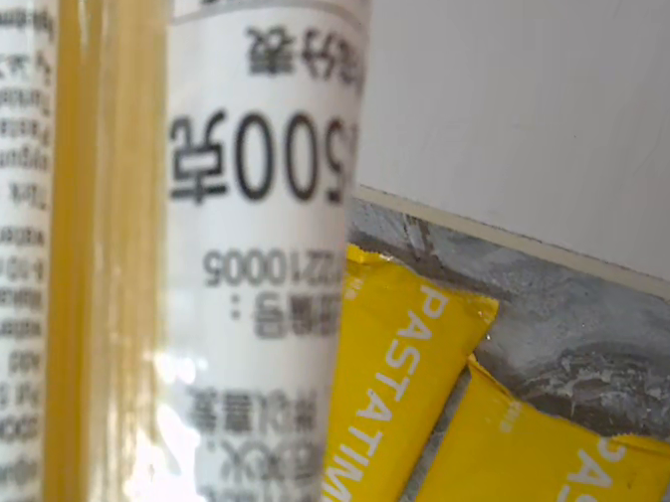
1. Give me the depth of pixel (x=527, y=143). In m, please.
0.380 metres
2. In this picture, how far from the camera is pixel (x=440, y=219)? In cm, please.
38.0 centimetres
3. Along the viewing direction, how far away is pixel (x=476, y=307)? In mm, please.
400 millimetres
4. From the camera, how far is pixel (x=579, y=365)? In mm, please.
407 millimetres
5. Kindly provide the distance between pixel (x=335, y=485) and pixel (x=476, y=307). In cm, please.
11.7 centimetres
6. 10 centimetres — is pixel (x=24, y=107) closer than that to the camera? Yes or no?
yes
